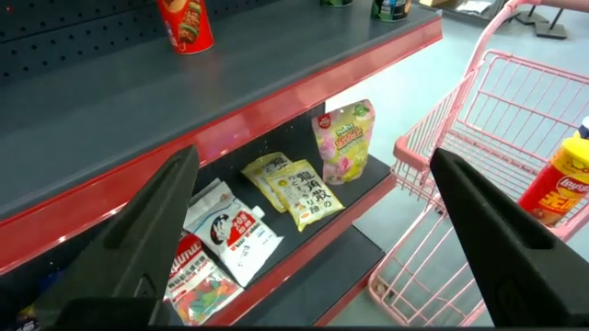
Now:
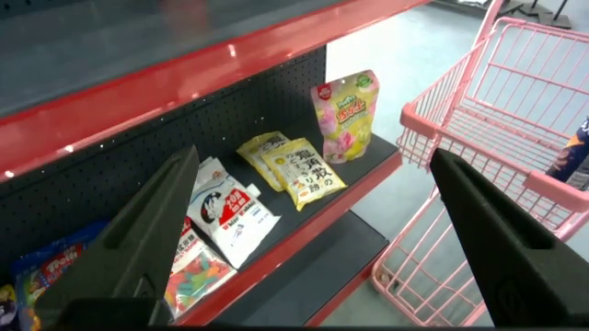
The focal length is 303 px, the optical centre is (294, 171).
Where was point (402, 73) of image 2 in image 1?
[401, 82]
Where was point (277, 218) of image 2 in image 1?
[280, 238]
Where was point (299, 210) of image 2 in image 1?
[300, 230]
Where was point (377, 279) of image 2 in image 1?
[373, 290]
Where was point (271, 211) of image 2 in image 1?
[274, 233]
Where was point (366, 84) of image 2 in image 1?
[363, 113]
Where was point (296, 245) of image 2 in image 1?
[298, 263]
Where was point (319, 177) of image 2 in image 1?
[319, 199]
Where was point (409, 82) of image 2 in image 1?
[407, 91]
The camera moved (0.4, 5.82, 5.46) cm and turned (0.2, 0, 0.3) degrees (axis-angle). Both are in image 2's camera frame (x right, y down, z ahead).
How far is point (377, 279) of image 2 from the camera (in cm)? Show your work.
Match in image 1: (373, 290)
Lens distortion: small
Without the rotation = (373, 290) rotated by (-0.2, 0, -0.3) degrees = (374, 291)
Shift in y = 291 - 279 = 12 px
Pixels from centre = 291 - 171 = 120 px
Depth = (focal length × move down - pixels from centre × move ahead) / shift = (303 × 5.82 - 120 × 5.46) / 12 = (1763.46 - 655.2) / 12 = 1108.26 / 12 = 92.4 cm
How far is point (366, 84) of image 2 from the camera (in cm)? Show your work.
Match in image 1: (363, 113)
Lens distortion: small
Without the rotation = (363, 113) rotated by (-0.2, 0, -0.3) degrees = (363, 114)
Shift in y = 114 - 84 = 30 px
Pixels from centre = 114 - 171 = -57 px
Depth = (focal length × move down - pixels from centre × move ahead) / shift = (303 × 5.82 - (-57) × 5.46) / 30 = (1763.46 - (-311.22)) / 30 = 2074.68 / 30 = 69.2 cm
